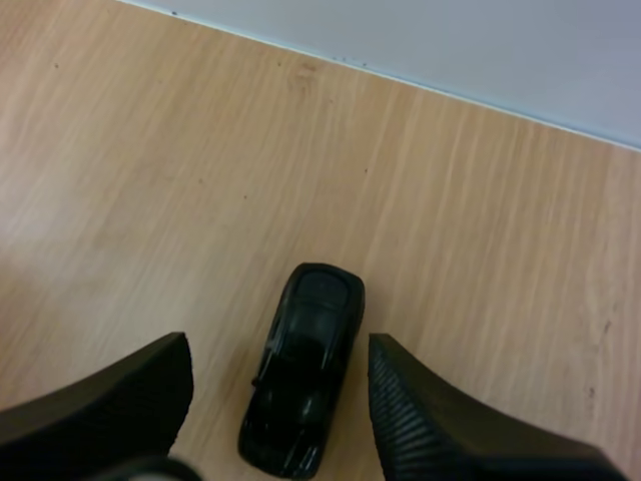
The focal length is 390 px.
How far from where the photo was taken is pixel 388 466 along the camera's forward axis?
0.311ft

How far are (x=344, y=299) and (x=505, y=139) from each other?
9.5 centimetres

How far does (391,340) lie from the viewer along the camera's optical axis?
0.371ft

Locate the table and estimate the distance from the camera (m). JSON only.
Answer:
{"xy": [141, 161], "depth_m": 0.163}

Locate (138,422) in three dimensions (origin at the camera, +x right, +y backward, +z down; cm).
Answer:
(-4.4, -9.2, 4.2)

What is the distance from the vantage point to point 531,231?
0.476 ft

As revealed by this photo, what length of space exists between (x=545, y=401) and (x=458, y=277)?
1.96 inches

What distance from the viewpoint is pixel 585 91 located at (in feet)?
0.450

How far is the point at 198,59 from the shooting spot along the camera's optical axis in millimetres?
176

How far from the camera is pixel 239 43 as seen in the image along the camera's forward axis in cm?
17.6

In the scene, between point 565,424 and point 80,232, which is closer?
point 565,424

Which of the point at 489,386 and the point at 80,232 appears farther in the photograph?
the point at 80,232

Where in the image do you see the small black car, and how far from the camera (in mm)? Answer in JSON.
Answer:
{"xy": [302, 385], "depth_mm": 118}

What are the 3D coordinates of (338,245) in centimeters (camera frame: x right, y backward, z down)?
(0.6, -14.8, 0.0)

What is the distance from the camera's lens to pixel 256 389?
121mm

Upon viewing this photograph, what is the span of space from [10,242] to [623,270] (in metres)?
0.238

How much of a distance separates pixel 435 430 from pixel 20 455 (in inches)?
2.65

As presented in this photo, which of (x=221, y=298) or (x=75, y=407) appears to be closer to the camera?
(x=75, y=407)

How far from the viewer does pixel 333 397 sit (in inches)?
4.69
